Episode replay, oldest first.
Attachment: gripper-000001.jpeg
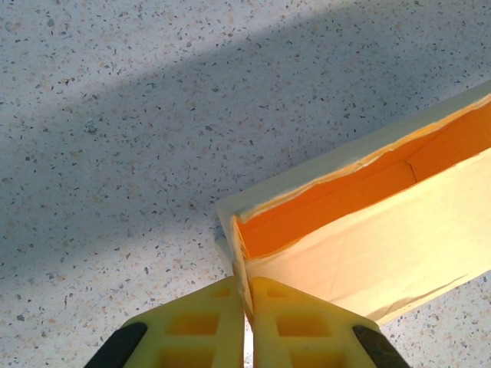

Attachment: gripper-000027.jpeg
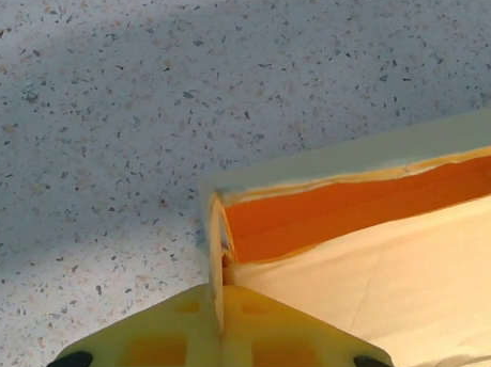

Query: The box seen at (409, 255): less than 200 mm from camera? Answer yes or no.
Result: Yes
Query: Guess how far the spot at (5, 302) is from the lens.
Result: 177 mm
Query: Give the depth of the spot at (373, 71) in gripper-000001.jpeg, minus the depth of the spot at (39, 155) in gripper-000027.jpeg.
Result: 35 mm
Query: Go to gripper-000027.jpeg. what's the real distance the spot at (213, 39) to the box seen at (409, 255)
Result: 128 mm
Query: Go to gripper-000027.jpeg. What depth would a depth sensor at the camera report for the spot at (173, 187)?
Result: 190 mm
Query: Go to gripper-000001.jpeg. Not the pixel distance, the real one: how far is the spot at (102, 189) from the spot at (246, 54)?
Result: 128 mm
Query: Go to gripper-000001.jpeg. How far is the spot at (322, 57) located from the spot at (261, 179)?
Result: 99 mm
